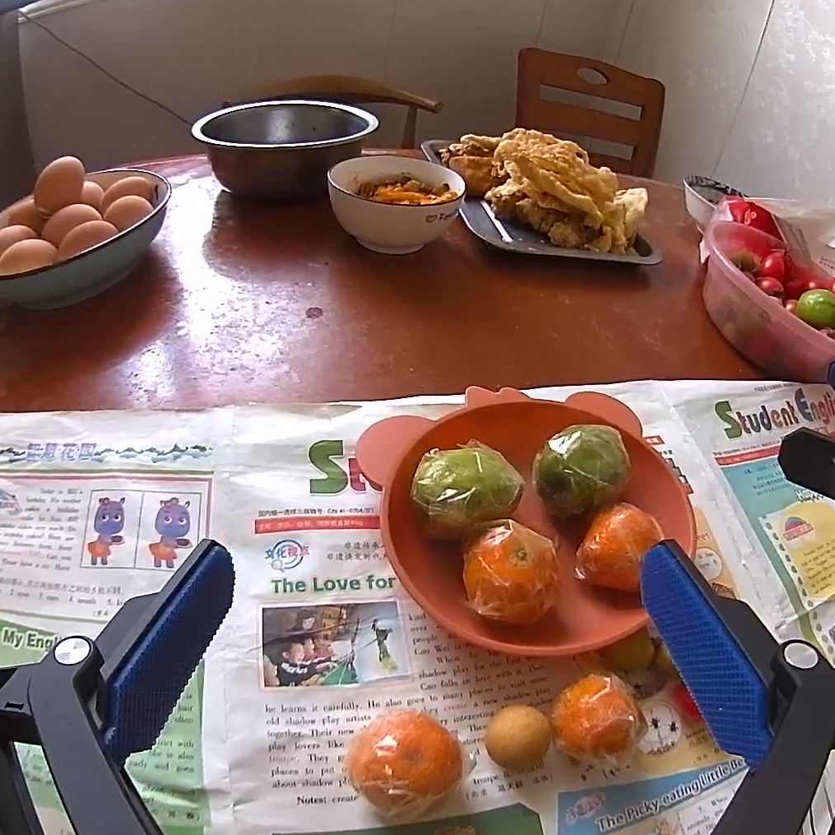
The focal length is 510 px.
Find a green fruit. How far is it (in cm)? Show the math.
Location: (583, 466)
Edges: (567, 428), (594, 508)
Span in pixels = √((594 − 567)² + (508 − 428)²) = 84 px
Real span ≈ 4.1 cm
Depth = focal length × real span ÷ span in pixels = 510 × 4.1 ÷ 84 = 24.9 cm
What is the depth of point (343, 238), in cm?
41.7
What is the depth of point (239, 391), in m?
0.280
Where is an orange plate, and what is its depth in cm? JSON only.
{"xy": [588, 618], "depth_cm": 21.1}
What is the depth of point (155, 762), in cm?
14.1
